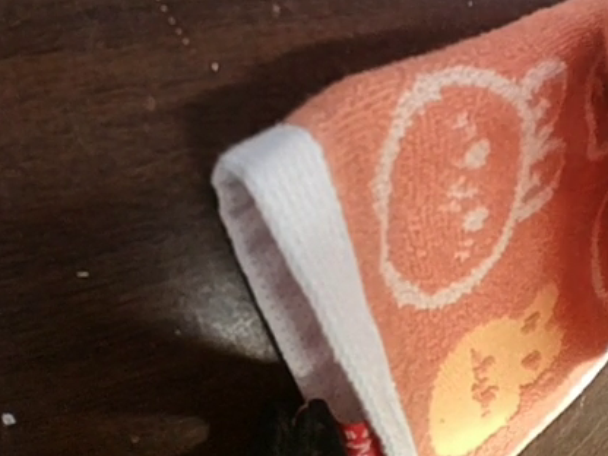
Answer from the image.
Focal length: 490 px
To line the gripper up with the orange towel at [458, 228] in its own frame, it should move 0.03 m to the right and 0.04 m up.
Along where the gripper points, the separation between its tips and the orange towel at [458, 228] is 0.02 m.
